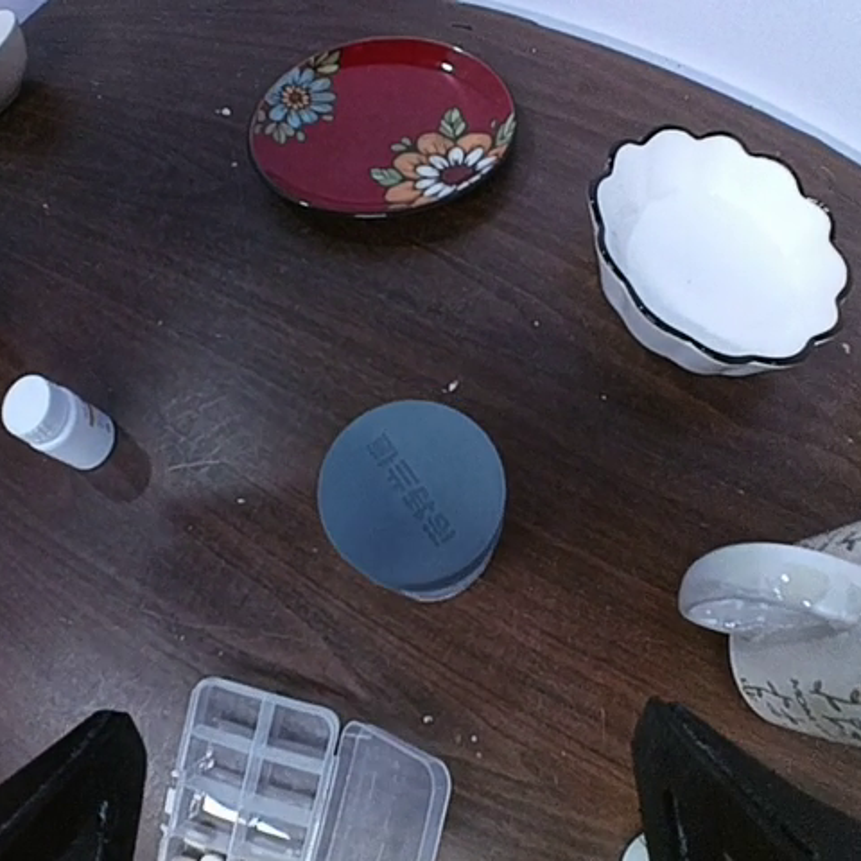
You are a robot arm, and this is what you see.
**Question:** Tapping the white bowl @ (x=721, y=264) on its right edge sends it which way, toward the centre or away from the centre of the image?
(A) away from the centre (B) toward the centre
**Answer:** B

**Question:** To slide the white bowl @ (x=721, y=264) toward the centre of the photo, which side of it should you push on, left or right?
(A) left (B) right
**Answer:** B

